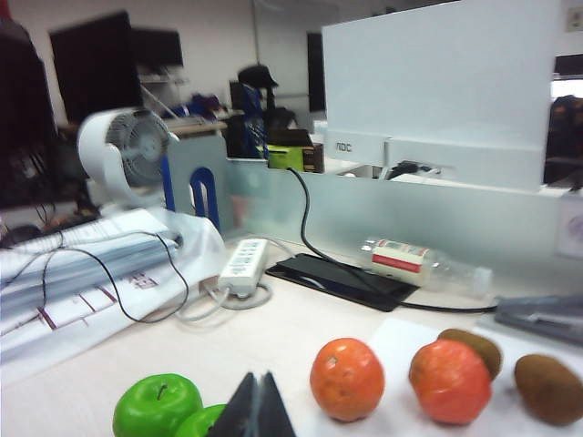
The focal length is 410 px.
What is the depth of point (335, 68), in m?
0.975
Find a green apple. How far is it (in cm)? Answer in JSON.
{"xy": [157, 404], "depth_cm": 37.3}
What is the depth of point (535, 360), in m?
0.412
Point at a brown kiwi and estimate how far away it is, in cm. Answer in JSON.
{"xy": [485, 348], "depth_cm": 44.8}
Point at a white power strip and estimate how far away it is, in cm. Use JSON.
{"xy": [241, 273], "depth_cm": 68.2}
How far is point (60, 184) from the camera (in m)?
1.285
